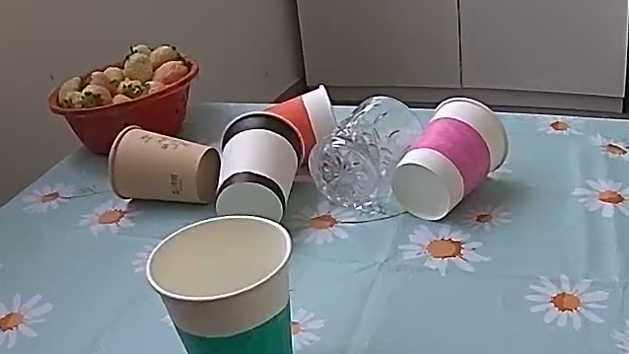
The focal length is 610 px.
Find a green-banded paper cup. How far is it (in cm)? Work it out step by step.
Pixel: (221, 275)
Endpoints: (169, 314), (288, 312)
Span in pixels = √((288 − 169)² + (314 − 312)²) = 119 px
Physical span ≈ 5.9 cm
Depth = focal length × physical span / span in pixels = 610 × 5.9 / 119 = 30.2 cm
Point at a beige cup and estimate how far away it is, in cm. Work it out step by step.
Pixel: (149, 165)
Endpoints: (161, 199), (166, 136)
Span in pixels = √((166 − 161)² + (199 − 136)²) = 63 px
Physical span ≈ 5.6 cm
Depth = focal length × physical span / span in pixels = 610 × 5.6 / 63 = 54.2 cm
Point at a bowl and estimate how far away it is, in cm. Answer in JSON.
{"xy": [161, 110], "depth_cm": 64.5}
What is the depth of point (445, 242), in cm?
45.1
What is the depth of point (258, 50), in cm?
169.9
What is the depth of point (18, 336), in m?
0.400
